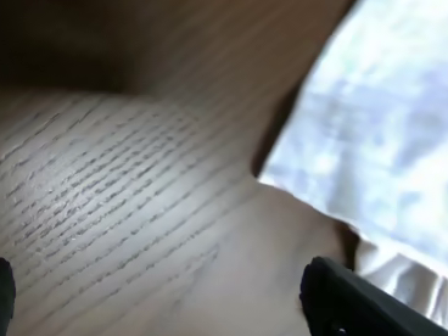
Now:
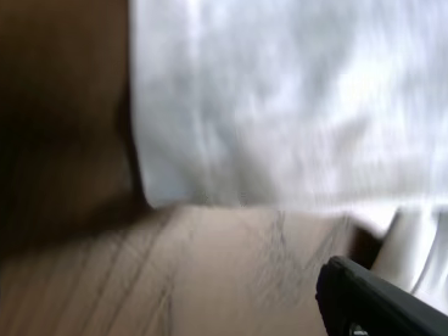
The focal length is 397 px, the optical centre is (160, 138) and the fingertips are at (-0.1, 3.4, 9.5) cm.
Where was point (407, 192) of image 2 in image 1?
[421, 249]
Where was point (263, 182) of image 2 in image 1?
[353, 202]
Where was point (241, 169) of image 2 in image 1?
[343, 185]
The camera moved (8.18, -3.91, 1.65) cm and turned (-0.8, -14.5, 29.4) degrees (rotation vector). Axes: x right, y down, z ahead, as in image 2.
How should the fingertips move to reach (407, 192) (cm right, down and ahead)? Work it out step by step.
Same point in image 1: (421, 249)
Lens distortion: small
With the camera's turn undone = (421, 249) rotated by (0.8, 14.5, -29.4) degrees = (622, 63)
Parallax in x = 622 − 407 = 215 px
Pixels from centre = 622 − 160 = 462 px
Depth = (focal length × move right − pixels from centre × move ahead) / parallax = (397 × 8.18 − 462 × 1.65) / 215 = (3247.46 − 762.3) / 215 = 2485.16 / 215 = 11.6 cm
Right of the camera = (x − centre x) × depth / focal length = (407 − 160) × 11.6 / 397 = 7.2 cm
Down from the camera = (y − centre y) × depth / focal length = (192 − 138) × 11.6 / 397 = 1.6 cm
From the fingertips = (right, down, depth) − fingertips = (7.2, 1.6, 11.6) − (-0.1, 3.4, 9.5) = (7.3, -1.8, 2.1) cm
Would the fingertips close on that exact spot? no
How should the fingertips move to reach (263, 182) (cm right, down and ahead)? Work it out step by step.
Same point in image 1: (353, 202)
Lens distortion: small
With the camera's turn undone = (353, 202) rotated by (0.8, 14.5, -29.4) degrees = (501, 57)
Parallax in x = 501 − 263 = 238 px
Pixels from centre = 501 − 160 = 341 px
Depth = (focal length × move right − pixels from centre × move ahead) / parallax = (397 × 8.18 − 341 × 1.65) / 238 = (3247.46 − 562.65) / 238 = 2684.81 / 238 = 11.3 cm
Right of the camera = (x − centre x) × depth / focal length = (263 − 160) × 11.3 / 397 = 2.9 cm
Down from the camera = (y − centre y) × depth / focal length = (182 − 138) × 11.3 / 397 = 1.3 cm
From the fingertips = (right, down, depth) − fingertips = (2.9, 1.3, 11.3) − (-0.1, 3.4, 9.5) = (3.0, -2.1, 1.8) cm
Would the fingertips close on that exact spot? no
